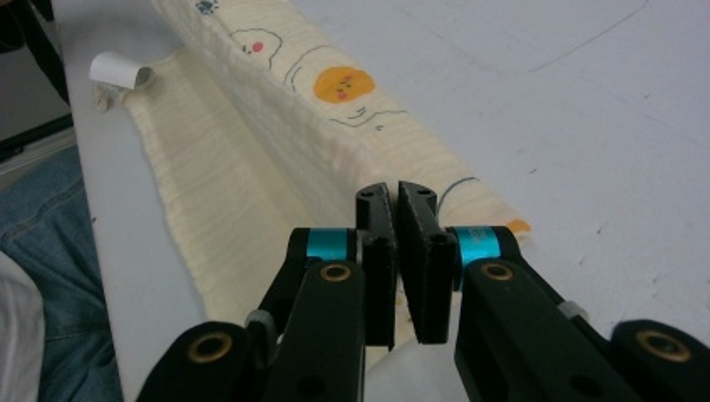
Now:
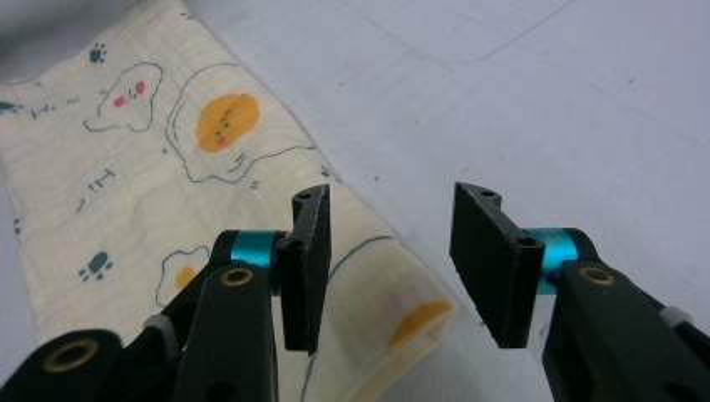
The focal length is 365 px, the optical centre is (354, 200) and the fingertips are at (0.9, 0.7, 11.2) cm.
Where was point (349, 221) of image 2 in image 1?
[447, 166]
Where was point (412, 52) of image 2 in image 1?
[474, 62]
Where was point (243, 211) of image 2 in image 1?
[367, 145]
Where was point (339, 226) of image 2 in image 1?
[441, 170]
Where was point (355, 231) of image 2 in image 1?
[454, 172]
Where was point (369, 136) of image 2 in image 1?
[446, 119]
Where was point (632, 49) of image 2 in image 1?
[648, 73]
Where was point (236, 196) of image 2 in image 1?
[358, 135]
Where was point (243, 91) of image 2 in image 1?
[359, 68]
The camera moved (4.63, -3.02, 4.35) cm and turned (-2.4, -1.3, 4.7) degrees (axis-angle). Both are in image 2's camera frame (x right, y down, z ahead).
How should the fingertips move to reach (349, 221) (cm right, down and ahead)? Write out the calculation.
Same point in image 1: (447, 166)
Lens distortion: small
With the camera's turn undone = (447, 166) rotated by (2.4, 1.3, -4.7) degrees = (453, 142)
Disparity in x = 453 - 349 = 104 px
Pixels from centre = 453 - 354 = 99 px
Depth = (focal length * move right - pixels from centre * move ahead) / disparity = (365 * 4.63 - 99 * 4.35) / 104 = (1689.95 - 430.65) / 104 = 1259.3 / 104 = 12.1 cm
Right of the camera = (x - centre x) * depth / focal length = (349 - 354) * 12.1 / 365 = -0.2 cm
Down from the camera = (y - centre y) * depth / focal length = (221 - 200) * 12.1 / 365 = 0.7 cm
From the fingertips = (right, down, depth) - fingertips = (-0.2, 0.7, 12.1) - (0.9, 0.7, 11.2) = (-1.1, 0.0, 0.9) cm
If I closed now, would that point be between the fingertips? maybe
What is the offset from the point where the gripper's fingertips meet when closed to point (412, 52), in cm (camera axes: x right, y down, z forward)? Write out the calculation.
Same point in image 1: (474, 62)
Lens distortion: small
With the camera's turn undone = (474, 62) rotated by (2.4, 1.3, -4.7) degrees = (473, 33)
Disparity in x = 473 - 412 = 61 px
Pixels from centre = 473 - 354 = 119 px
Depth = (focal length * move right - pixels from centre * move ahead) / disparity = (365 * 4.63 - 119 * 4.35) / 61 = (1689.95 - 517.65) / 61 = 1172.3 / 61 = 19.2 cm
Right of the camera = (x - centre x) * depth / focal length = (412 - 354) * 19.2 / 365 = 3.1 cm
Down from the camera = (y - centre y) * depth / focal length = (52 - 200) * 19.2 / 365 = -7.8 cm
From the fingertips = (right, down, depth) - fingertips = (3.1, -7.8, 19.2) - (0.9, 0.7, 11.2) = (2.2, -8.5, 8.0) cm
If I closed now, would that point be between the fingertips? no
